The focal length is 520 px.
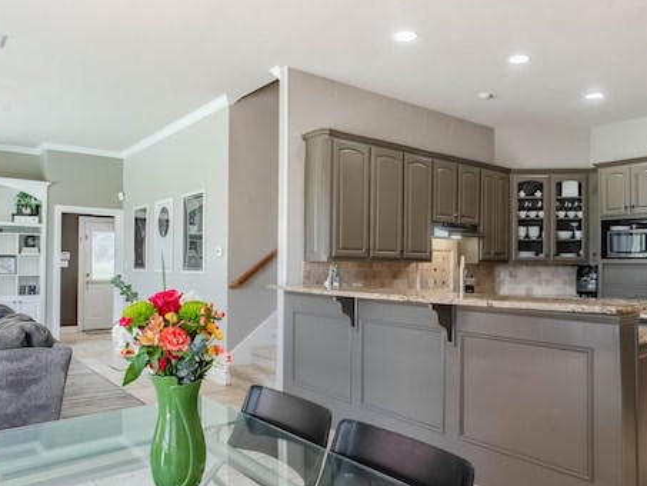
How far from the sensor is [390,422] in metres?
3.42

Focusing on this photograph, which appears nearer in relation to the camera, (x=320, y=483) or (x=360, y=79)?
(x=320, y=483)

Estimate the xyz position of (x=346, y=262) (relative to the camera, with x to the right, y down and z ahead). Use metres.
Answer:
(0.22, 0.19, 4.92)

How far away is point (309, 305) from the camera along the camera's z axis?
13.7 ft

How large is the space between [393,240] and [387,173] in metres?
0.63

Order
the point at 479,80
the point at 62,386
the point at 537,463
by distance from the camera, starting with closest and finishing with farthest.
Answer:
the point at 537,463 → the point at 62,386 → the point at 479,80

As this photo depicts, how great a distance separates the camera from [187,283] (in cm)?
633

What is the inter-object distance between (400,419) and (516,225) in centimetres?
364

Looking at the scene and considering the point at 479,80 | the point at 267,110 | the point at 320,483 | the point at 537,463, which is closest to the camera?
the point at 320,483

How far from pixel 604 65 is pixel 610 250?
2196 mm

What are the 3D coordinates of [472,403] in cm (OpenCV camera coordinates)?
(85, 92, 289)

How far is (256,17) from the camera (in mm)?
3642

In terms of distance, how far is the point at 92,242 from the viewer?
30.8 feet

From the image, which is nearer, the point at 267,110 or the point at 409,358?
the point at 409,358

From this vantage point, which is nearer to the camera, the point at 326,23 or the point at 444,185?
the point at 326,23

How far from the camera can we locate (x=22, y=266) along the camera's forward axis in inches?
314

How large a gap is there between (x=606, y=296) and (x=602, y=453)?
151 inches

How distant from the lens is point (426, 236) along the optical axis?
5174 millimetres

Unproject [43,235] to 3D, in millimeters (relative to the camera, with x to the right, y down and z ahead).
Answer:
(-4176, -111, 7990)

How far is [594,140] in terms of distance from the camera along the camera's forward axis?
6132 mm

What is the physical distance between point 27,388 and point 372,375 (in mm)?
2113

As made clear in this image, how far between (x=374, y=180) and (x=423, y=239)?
0.85 meters

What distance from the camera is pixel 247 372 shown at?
522 centimetres
